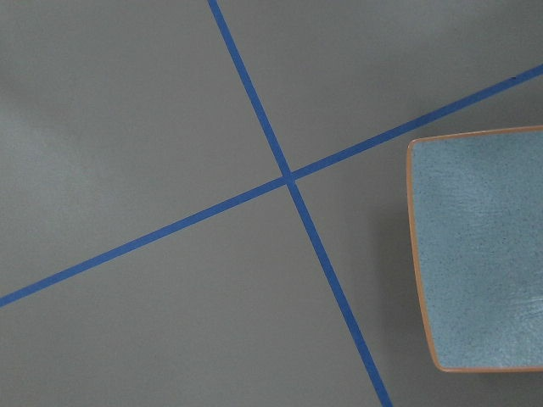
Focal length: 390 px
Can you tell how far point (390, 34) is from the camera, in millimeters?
Point (390, 34) is at a depth of 451 millimeters.
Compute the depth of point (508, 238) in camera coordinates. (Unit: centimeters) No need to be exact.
From where the picture was taken, point (508, 238) is about 36 centimeters away.
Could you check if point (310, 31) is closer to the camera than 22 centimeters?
no
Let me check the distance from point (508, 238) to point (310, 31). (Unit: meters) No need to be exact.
The vector from point (508, 238) to point (310, 31) has a length of 0.31 meters.
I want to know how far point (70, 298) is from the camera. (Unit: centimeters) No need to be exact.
The distance from the camera to point (70, 298) is 45 centimeters.
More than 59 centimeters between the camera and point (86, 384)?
no
